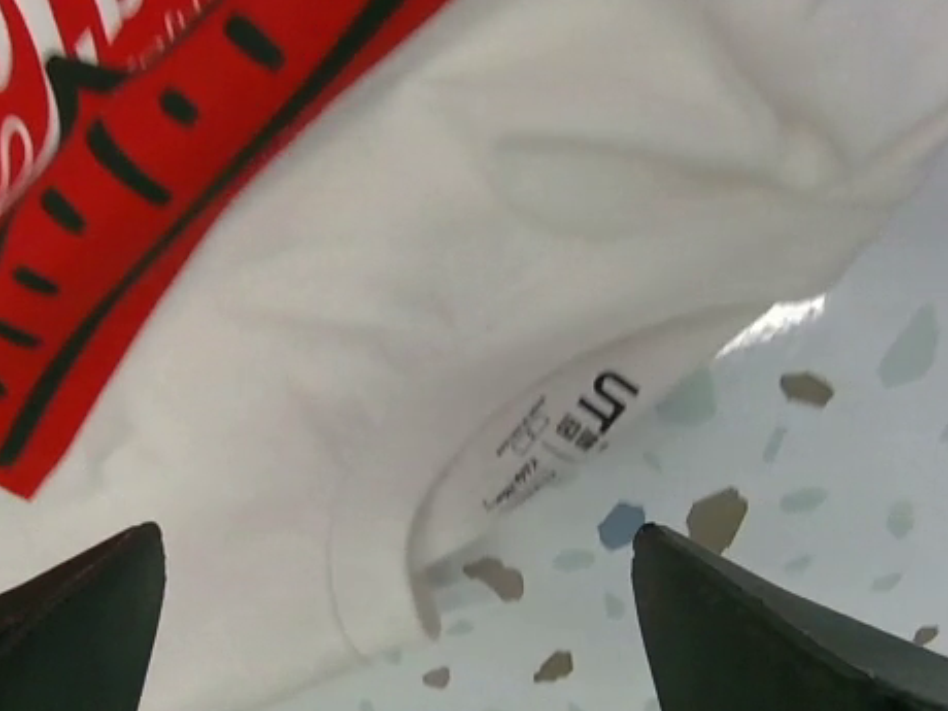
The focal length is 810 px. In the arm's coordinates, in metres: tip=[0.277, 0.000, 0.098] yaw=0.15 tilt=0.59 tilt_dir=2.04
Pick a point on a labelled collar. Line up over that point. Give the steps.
Labelled collar: pixel (553, 444)
Going straight down, the gripper lands at: (462, 416)
Error right in the picture ≈ 0.026 m
Error up in the picture ≈ -0.002 m
Picture right, in the arm's axes = (cos(yaw), sin(yaw)) = (cos(0.15), sin(0.15)) = (0.989, 0.149)
Picture up, in the arm's axes = (-sin(yaw), cos(yaw)) = (-0.149, 0.989)
Move = error right × picture right + error up × picture up = 0.026 × (0.989, 0.149) + (-0.002) × (-0.149, 0.989) = (0.026, 0.002) m
New position = tip + move = (0.277, 0.000) + (0.026, 0.002) = (0.303, 0.002) m
Length of the move = √(0.026² + 0.002²) = 0.026 m
Lined up before moving (within 0.02 m)? 0.026 ≥ 0.02, so no
